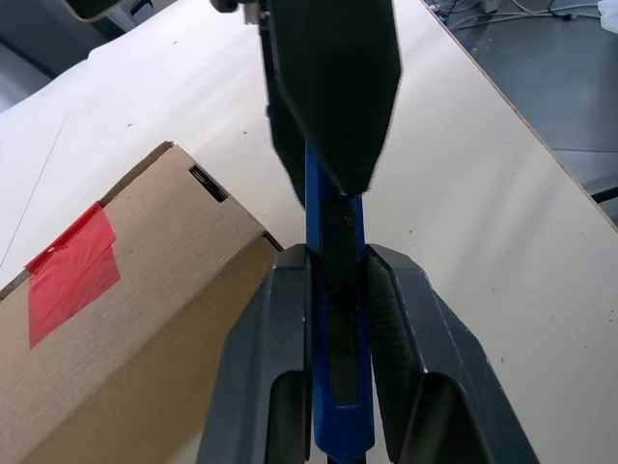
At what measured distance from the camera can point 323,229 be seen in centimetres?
9.5

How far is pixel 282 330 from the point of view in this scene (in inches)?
2.47

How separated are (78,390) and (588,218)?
7.89 inches

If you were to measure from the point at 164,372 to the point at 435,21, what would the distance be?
304 millimetres

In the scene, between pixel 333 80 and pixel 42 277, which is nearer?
pixel 333 80

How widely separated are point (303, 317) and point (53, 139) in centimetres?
58.0

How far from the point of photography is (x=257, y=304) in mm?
70

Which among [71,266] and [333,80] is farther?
[71,266]

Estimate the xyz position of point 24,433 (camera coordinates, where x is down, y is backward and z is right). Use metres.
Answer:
(0.069, -0.129, -0.097)

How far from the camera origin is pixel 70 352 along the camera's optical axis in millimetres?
143

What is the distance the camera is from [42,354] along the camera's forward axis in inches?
5.91

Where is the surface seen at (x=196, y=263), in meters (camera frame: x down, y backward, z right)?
(0.011, -0.138, -0.040)

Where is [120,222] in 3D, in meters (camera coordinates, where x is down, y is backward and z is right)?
(-0.004, -0.178, -0.088)

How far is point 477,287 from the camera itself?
154 mm

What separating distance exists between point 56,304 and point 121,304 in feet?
0.147

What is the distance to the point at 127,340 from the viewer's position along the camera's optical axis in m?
0.131

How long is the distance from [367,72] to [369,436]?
0.077 metres

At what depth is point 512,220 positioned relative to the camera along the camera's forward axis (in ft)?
0.540

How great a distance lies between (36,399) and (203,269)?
3.04 inches

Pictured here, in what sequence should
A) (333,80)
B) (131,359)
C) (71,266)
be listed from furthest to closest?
(71,266) > (131,359) > (333,80)

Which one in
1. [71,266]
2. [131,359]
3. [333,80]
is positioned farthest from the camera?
[71,266]

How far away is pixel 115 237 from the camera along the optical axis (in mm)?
173

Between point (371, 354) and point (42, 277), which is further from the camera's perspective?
point (42, 277)
